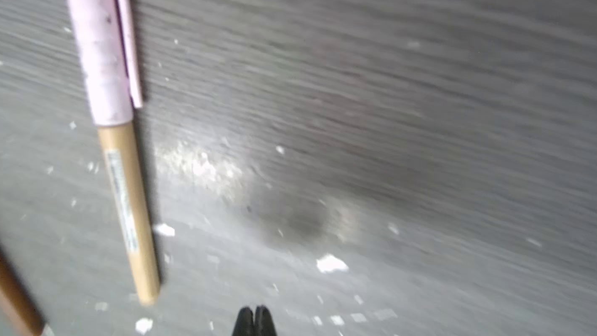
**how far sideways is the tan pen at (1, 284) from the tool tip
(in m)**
0.14 metres left.

